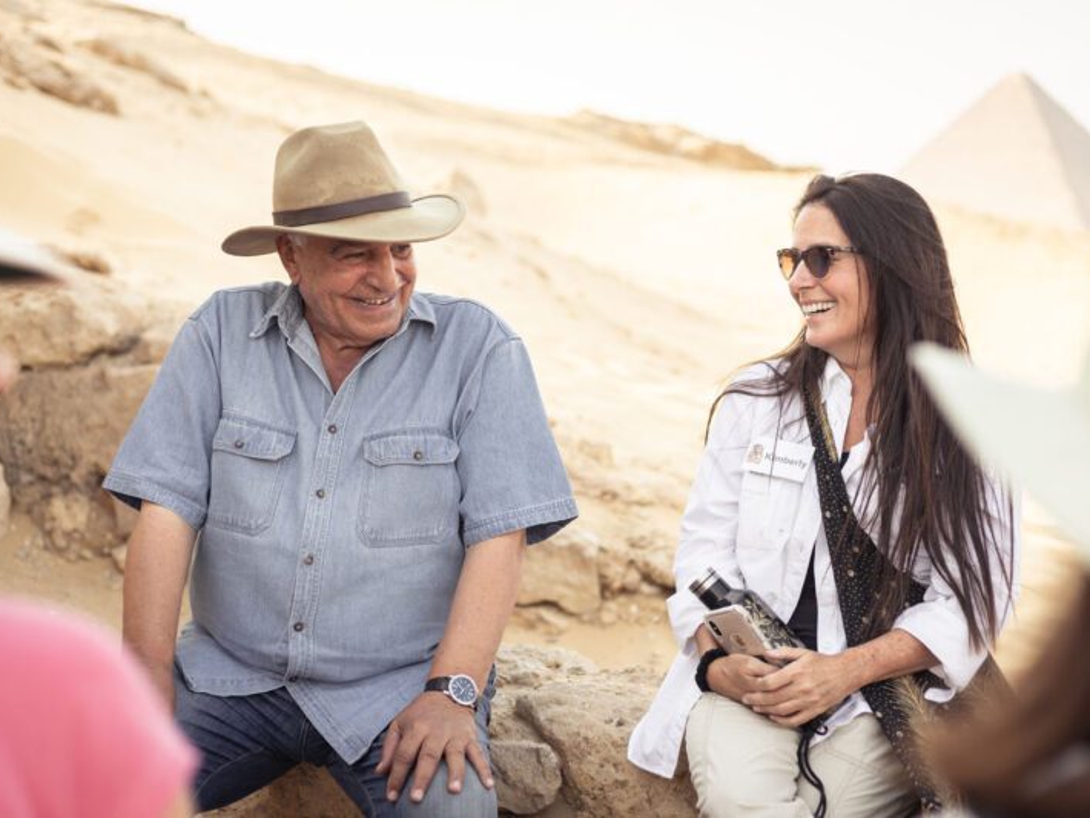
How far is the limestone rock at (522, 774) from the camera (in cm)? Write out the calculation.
Edges: (525, 739), (525, 817)
Actual size: about 20.9 cm
Size in pixels = 817 - 739 = 78 px
Focal length: about 1260 px
Depth = focal length * actual size / size in pixels = 1260 * 20.9 / 78 = 337.6 cm
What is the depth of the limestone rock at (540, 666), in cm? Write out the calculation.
Edges: (495, 666), (597, 666)
Actual size: about 33.9 cm
Size in pixels = 597 - 495 = 102 px
Depth = focal length * actual size / size in pixels = 1260 * 33.9 / 102 = 418.8 cm
